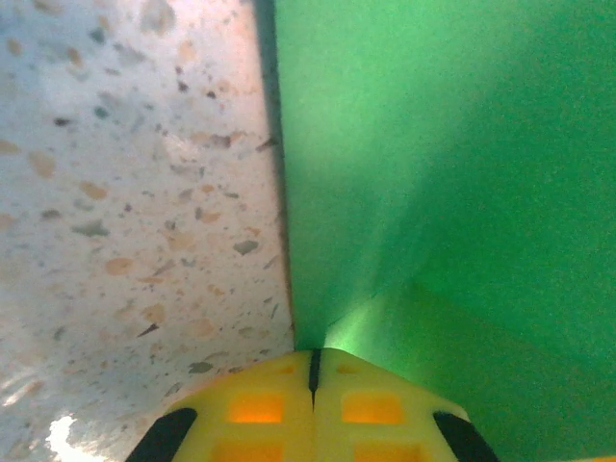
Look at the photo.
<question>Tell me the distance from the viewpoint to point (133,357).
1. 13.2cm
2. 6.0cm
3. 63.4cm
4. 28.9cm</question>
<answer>2.</answer>
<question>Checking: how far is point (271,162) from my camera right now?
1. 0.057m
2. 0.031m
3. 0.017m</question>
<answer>1.</answer>
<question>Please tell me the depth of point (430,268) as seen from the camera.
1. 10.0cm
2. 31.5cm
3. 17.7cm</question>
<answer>1.</answer>
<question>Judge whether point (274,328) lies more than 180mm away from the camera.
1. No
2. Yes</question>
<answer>1.</answer>
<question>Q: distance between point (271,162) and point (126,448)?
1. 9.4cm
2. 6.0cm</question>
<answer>2.</answer>
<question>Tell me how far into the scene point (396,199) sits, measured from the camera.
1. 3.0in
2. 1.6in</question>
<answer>1.</answer>
